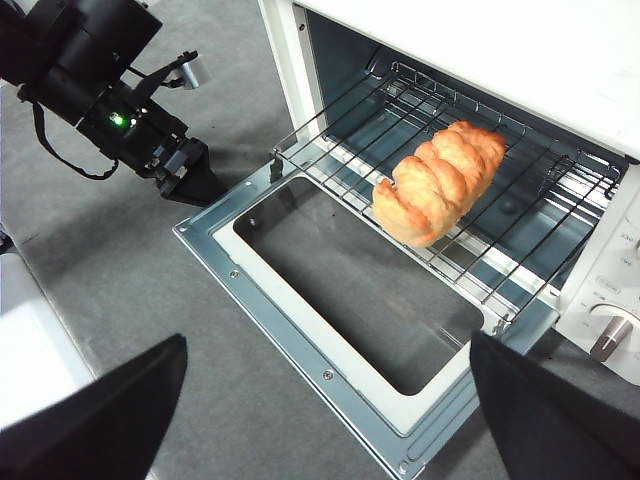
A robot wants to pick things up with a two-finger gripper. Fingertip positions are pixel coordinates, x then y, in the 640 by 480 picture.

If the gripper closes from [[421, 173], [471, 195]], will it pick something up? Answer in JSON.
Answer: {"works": false, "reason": "too_narrow"}

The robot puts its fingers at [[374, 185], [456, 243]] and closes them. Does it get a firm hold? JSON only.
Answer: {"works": true}

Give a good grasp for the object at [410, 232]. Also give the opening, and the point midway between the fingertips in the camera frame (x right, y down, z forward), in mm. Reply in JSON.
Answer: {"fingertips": [[399, 161], [498, 209]], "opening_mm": 88, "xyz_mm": [91, -42, 350]}

